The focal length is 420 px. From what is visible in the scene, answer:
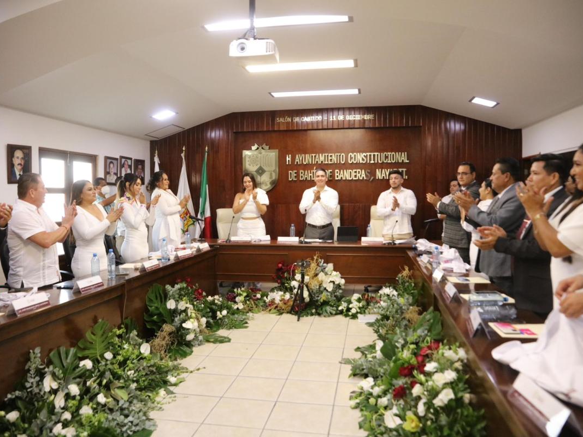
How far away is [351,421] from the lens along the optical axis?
253 cm

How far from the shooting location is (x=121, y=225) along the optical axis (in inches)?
226

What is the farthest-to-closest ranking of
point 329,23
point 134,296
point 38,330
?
1. point 329,23
2. point 134,296
3. point 38,330

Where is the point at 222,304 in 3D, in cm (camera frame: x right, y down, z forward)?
(-77, 97, 470)

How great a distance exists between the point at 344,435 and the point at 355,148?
577 centimetres

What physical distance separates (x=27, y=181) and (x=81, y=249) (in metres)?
0.75

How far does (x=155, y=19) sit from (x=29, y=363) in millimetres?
2715

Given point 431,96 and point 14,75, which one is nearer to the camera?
point 14,75

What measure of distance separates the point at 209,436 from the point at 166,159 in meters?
6.44

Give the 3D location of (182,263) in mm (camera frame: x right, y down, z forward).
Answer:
(-1112, 453, 4252)

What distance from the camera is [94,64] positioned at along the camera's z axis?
4564 mm

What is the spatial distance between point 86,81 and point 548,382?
5209mm

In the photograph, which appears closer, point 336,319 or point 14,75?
point 14,75

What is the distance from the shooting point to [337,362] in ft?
11.3

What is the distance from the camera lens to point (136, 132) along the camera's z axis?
23.5 feet

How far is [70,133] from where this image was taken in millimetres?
5806

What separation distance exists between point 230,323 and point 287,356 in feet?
3.31

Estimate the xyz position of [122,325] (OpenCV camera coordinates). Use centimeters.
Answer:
(-125, 79, 309)

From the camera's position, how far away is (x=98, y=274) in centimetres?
325

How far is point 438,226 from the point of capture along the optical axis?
727cm

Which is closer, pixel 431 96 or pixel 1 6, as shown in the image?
pixel 1 6

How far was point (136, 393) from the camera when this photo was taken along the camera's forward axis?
8.75ft

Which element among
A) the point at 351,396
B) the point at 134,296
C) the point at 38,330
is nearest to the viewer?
the point at 38,330
